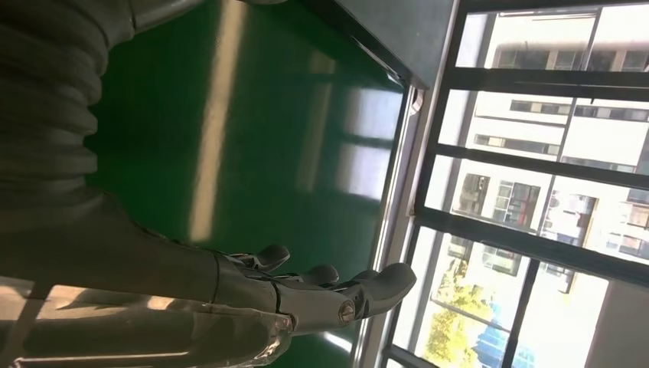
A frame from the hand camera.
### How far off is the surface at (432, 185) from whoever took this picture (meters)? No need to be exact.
Roughly 2.44 meters from the viewpoint.

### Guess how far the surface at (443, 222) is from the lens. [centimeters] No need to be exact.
244 centimeters.

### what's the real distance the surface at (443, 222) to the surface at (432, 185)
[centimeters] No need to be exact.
Around 28 centimeters.

